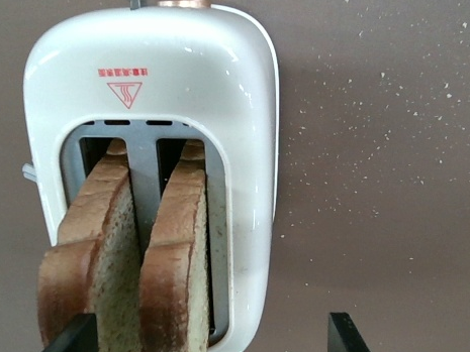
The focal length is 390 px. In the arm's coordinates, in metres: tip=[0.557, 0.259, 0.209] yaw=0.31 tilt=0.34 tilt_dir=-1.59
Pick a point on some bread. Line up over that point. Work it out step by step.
Bread: at (173, 282)
Where the gripper would land: (230, 248)
Offset right in the picture ≈ -0.013 m
Offset up in the picture ≈ 0.026 m (as if seen from straight overhead; perspective puts the point's pixel below the landing spot)
Picture right, in the arm's axes = (cos(yaw), sin(yaw)) = (cos(0.31), sin(0.31)) = (0.952, 0.305)
Picture up, in the arm's axes = (-sin(yaw), cos(yaw)) = (-0.305, 0.952)
Move = offset right * picture right + offset up * picture up = -0.013 * (0.952, 0.305) + 0.026 * (-0.305, 0.952) = (-0.020, 0.021) m
New position = tip + move = (0.557, 0.259) + (-0.020, 0.021) = (0.537, 0.280) m
Length of the move = sqrt((-0.020)^2 + 0.021^2) = 0.029 m
Lined up before the move (within 0.02 m)? 0.029 >= 0.02, so no
